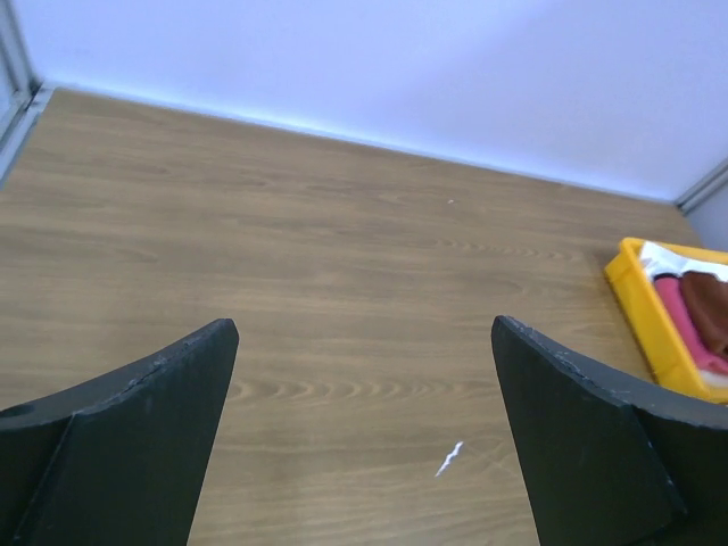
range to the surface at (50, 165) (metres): 0.504
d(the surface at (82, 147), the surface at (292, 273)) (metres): 0.299
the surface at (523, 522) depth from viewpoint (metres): 0.434
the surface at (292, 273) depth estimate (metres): 0.523
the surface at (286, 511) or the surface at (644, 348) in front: surface at (286, 511)
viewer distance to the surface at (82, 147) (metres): 0.533
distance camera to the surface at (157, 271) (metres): 0.472
